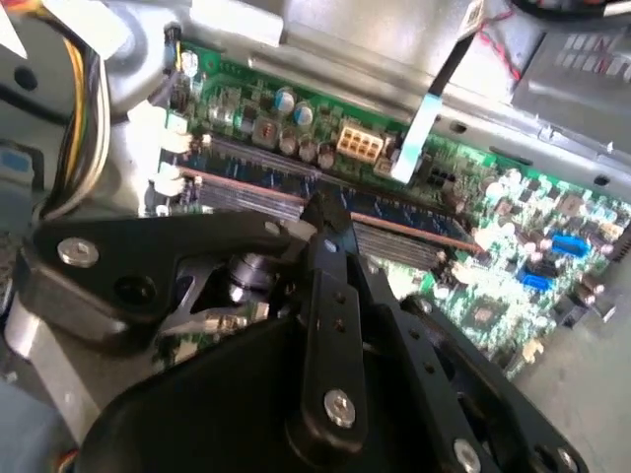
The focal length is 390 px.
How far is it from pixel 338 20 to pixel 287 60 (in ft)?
0.094

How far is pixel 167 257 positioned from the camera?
82mm

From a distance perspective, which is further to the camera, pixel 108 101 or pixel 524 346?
pixel 524 346

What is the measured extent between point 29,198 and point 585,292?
0.298 m

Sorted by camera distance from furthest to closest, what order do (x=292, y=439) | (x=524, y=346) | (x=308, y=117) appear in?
(x=524, y=346)
(x=308, y=117)
(x=292, y=439)

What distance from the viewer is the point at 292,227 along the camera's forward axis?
0.124m

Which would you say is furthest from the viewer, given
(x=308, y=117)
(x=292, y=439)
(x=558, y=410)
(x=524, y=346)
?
(x=524, y=346)

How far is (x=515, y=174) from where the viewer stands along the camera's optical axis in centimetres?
18.8

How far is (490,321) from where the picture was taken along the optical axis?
0.235 meters

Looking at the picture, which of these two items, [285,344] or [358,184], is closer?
[285,344]

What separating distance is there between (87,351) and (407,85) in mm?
169

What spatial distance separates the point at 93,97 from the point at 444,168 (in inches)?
6.39

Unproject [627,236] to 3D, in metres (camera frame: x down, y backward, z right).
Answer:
(0.001, -0.205, 0.166)

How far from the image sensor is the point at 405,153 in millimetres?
164

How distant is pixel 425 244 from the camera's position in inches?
7.94

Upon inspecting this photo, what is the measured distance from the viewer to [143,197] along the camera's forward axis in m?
0.205

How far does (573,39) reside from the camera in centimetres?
15.2

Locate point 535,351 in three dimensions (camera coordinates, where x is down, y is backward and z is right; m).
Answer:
(0.075, -0.251, 0.144)

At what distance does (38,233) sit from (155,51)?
130 mm

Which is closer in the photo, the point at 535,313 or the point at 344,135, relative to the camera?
the point at 344,135

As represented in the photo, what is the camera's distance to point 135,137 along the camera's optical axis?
7.42 inches

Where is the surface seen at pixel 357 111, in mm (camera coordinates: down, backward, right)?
(-56, -176, 19)
